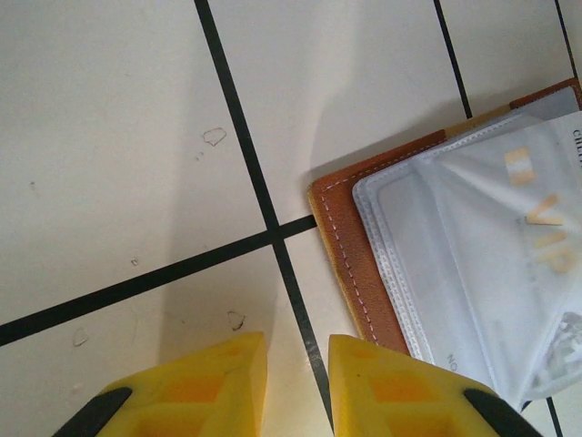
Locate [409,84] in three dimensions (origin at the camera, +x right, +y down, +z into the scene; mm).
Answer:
(44, -50, 131)

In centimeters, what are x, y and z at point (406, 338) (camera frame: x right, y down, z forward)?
(3.6, 3.6, 11.0)

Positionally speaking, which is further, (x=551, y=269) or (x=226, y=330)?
(x=551, y=269)

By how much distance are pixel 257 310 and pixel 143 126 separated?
2.16 inches

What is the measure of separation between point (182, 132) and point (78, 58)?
0.027 m

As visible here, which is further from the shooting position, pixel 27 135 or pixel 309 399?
pixel 309 399

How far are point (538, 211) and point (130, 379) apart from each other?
0.128 m

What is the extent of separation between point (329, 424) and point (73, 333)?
0.072 meters

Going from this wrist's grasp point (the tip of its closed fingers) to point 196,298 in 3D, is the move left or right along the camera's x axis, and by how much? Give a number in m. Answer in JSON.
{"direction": "left", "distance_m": 0.024}

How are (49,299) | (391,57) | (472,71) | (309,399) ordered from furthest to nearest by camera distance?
1. (472,71)
2. (391,57)
3. (309,399)
4. (49,299)

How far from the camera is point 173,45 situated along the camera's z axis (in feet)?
0.302

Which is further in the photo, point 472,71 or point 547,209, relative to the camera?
point 472,71

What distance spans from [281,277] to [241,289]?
0.039 ft

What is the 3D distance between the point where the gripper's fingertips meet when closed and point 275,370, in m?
0.009

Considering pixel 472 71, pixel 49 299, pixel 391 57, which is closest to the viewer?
pixel 49 299

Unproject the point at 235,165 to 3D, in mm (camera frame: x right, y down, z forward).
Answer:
(-14, -15, 97)

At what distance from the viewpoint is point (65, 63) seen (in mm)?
80

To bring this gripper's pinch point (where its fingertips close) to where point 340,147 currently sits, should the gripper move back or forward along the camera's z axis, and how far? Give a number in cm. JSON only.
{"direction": "forward", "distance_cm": 2.0}

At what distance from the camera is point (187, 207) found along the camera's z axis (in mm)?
90

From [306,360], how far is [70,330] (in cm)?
6.0

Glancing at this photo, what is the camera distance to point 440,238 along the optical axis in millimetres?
112

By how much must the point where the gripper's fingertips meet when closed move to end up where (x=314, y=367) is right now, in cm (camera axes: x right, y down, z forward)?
(0.6, 0.8, 0.8)

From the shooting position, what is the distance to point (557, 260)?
121mm

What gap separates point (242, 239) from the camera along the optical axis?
3.77 inches

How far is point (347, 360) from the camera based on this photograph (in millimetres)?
75

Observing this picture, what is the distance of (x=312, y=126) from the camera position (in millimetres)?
110

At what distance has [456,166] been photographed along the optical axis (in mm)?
114
